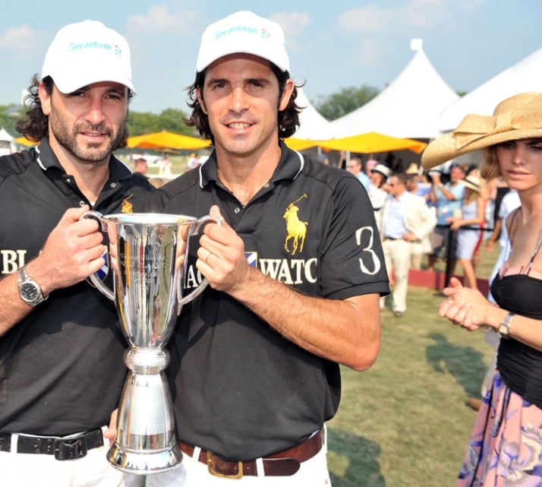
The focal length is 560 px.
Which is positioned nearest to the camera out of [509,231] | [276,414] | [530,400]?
[276,414]

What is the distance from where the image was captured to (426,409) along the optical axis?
484cm

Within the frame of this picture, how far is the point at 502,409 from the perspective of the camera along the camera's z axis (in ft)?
8.54

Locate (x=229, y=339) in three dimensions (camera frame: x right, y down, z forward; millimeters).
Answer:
(-141, 329, 1898)

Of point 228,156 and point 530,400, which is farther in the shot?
point 530,400

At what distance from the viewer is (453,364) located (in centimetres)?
594

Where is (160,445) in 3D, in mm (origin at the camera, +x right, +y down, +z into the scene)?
(-353, 645, 1778)

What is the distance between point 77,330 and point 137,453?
0.54 meters

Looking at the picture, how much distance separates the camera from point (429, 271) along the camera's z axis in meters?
9.98

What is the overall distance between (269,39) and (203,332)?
41.1 inches

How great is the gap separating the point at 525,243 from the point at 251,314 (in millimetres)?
1508

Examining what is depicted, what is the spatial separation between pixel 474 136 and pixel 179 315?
1659 mm

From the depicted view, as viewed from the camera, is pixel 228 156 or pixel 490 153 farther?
pixel 490 153

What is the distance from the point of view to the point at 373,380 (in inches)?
216

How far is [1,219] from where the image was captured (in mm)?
2041

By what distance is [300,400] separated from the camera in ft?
6.31

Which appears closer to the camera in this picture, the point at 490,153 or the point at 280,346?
the point at 280,346

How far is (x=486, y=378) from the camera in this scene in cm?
420

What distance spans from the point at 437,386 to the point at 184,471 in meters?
3.90

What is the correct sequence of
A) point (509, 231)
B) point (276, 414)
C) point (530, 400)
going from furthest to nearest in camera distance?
point (509, 231) > point (530, 400) > point (276, 414)

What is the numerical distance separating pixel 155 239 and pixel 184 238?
0.11 meters

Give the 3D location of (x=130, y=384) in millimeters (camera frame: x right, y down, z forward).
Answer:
(-454, 453, 1796)

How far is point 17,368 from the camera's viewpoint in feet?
6.80
